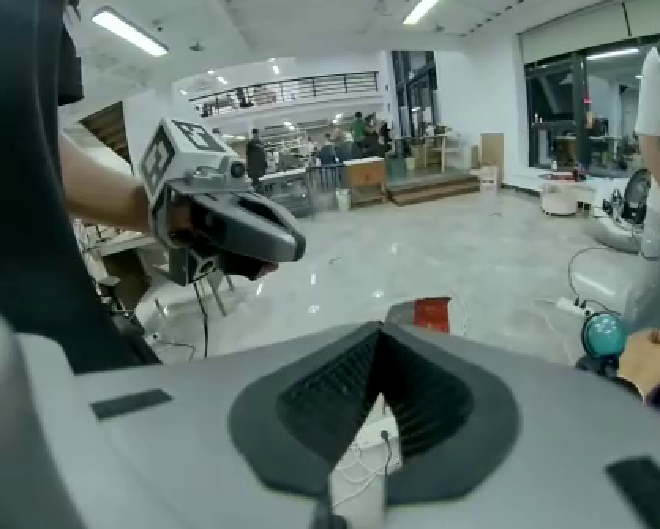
Operator: For the spot at (345,228) and the spot at (422,225), whose distance to the camera is larger?
Robot: the spot at (345,228)
Operator: For the spot at (581,226) and the spot at (322,37), whose distance to the camera is larger?
Robot: the spot at (322,37)
Operator: For the spot at (182,297) and the spot at (480,253), whose distance to the camera is larger?
Robot: the spot at (182,297)
Operator: Distance of the spot at (182,297) relative to the spot at (422,225)?
Robot: about 2.65 meters
Operator: what's the real distance the spot at (581,226) to the spot at (540,103)
Robot: about 2.19 meters
Operator: Please tell me the depth of the spot at (540,103) as seen from the camera.
Robot: about 2.10 meters
